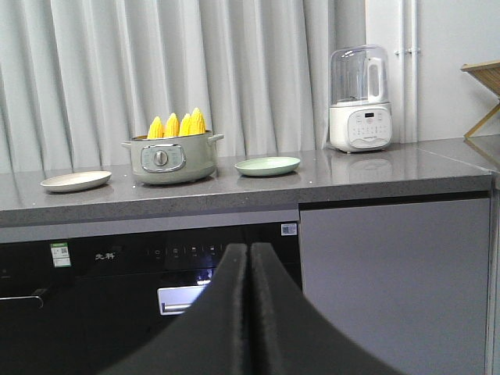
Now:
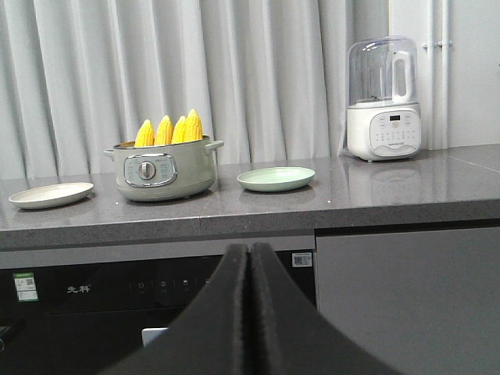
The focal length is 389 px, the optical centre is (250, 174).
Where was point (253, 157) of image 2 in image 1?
[247, 150]
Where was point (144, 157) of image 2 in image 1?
[158, 147]
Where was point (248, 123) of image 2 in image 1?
[243, 120]
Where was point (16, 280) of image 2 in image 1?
[53, 249]
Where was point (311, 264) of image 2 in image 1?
[296, 233]
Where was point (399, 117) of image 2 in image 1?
[373, 114]
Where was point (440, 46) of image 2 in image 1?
[410, 53]
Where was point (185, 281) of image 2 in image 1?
[194, 248]
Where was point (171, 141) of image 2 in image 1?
[178, 135]
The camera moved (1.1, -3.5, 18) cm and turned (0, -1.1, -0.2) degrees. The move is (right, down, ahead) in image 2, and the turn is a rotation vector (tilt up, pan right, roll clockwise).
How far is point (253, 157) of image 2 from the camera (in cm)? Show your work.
Match in image 1: (247, 150)
Lens distortion: small
Without the rotation = (247, 150) rotated by (0, 1.1, 0.2) degrees = (255, 150)
Parallax in y = 150 - 157 = -7 px, too small to triangulate
Depth by eye ≈ 141.2 cm
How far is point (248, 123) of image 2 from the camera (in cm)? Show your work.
Match in image 1: (243, 120)
Lens distortion: small
Without the rotation = (243, 120) rotated by (0, 1.1, 0.2) degrees = (251, 120)
Parallax in x = 251 - 248 = 3 px, too small to triangulate
Depth by eye ≈ 138.4 cm
